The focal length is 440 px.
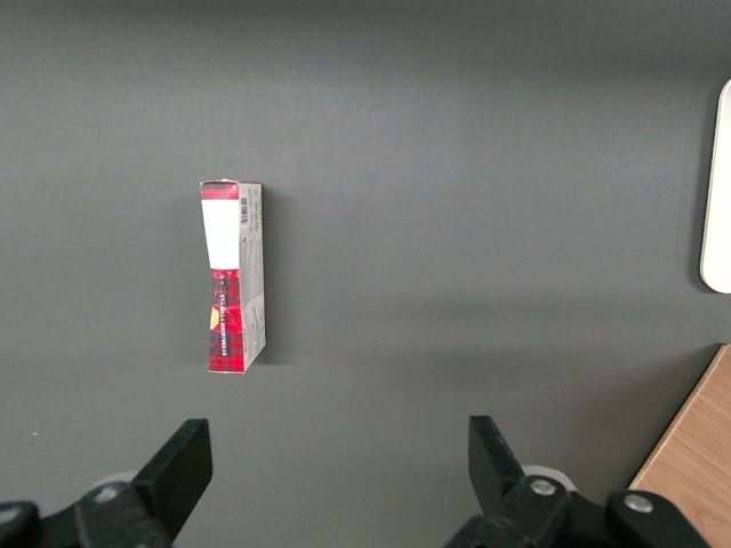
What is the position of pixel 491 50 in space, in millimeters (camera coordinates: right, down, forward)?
(137, -256, 491)

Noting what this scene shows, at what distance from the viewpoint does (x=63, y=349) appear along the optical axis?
560 millimetres

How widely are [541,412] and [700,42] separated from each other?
0.470 meters

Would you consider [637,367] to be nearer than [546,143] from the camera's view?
No

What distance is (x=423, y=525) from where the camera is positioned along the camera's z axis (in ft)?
2.033

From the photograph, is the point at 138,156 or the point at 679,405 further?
the point at 679,405

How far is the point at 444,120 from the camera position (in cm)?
50.6

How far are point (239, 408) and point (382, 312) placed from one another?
227mm

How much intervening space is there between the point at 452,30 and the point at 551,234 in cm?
25.9

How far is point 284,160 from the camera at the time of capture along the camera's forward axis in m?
0.513

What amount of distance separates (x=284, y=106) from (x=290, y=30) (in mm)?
81

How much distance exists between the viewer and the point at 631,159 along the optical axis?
51.5cm

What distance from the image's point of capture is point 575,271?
542 millimetres

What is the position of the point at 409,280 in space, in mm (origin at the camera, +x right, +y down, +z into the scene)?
(50, 0, 545)

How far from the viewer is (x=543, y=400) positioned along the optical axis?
1.898 ft

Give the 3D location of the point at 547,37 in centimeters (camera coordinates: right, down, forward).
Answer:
(19.8, -27.0, 48.8)

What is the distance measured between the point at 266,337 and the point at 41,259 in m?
0.287

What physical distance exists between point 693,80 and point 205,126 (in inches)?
21.94

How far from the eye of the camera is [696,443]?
522mm

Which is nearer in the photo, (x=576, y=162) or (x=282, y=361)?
(x=576, y=162)

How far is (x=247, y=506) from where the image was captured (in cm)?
61.0
